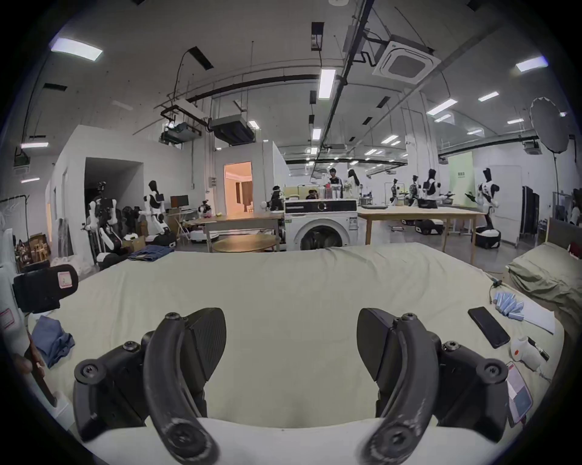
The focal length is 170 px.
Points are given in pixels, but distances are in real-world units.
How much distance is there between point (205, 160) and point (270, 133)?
4.248 m

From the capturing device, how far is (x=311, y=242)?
1399 millimetres

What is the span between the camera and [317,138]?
670.9 centimetres

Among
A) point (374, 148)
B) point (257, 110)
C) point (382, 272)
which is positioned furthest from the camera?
point (374, 148)

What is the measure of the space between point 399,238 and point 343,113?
280.79 inches

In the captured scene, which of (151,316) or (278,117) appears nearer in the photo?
(151,316)

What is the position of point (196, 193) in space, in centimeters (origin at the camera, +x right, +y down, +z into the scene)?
(-336.6, -139.8, 549.5)

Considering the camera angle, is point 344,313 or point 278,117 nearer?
point 344,313

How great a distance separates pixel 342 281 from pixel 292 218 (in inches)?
32.95

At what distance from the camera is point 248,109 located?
245.48 inches

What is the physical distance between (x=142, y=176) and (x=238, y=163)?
11.448ft

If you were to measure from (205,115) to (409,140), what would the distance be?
7.051 meters

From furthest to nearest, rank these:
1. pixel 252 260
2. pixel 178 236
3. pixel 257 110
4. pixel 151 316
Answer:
pixel 257 110, pixel 178 236, pixel 252 260, pixel 151 316

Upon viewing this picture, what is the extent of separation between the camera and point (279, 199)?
2.737 meters

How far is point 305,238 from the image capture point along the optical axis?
1389 mm

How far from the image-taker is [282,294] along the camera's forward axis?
518mm

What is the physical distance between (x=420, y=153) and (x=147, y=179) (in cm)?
898.1

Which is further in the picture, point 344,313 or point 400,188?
point 400,188

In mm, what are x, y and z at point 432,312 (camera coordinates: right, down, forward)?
(377, 212, 322)

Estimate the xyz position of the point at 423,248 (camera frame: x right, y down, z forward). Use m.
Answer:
(0.772, 0.096, 0.814)

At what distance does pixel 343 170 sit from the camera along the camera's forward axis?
25.204ft

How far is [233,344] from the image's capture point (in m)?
0.307

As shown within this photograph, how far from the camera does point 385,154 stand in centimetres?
723.1
